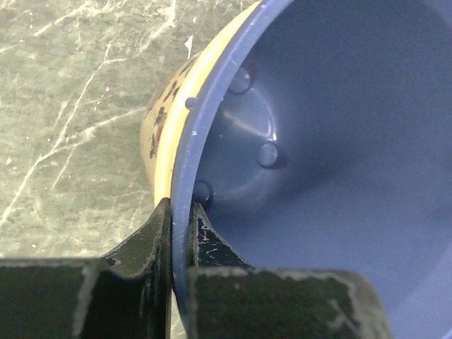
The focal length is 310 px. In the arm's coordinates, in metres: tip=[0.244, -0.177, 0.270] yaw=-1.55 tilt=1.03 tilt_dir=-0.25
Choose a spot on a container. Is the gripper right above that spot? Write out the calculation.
Container: at (359, 141)
Where the gripper would land: (110, 199)
Error right in the picture ≈ 0.157 m
Error up in the picture ≈ 0.051 m
Picture right, in the arm's axes = (cos(yaw), sin(yaw)) = (cos(-1.55), sin(-1.55)) = (0.021, -1.000)
Picture up, in the arm's axes = (-sin(yaw), cos(yaw)) = (1.000, 0.021)
Move = error right * picture right + error up * picture up = 0.157 * (0.021, -1.000) + 0.051 * (1.000, 0.021) = (0.054, -0.156) m
Goal = tip + move = (0.244, -0.177) + (0.054, -0.156) = (0.298, -0.333) m
Length of the move = sqrt(0.054^2 + (-0.156)^2) = 0.165 m
Lined up (within 0.02 m)? 0.165 >= 0.02, so no
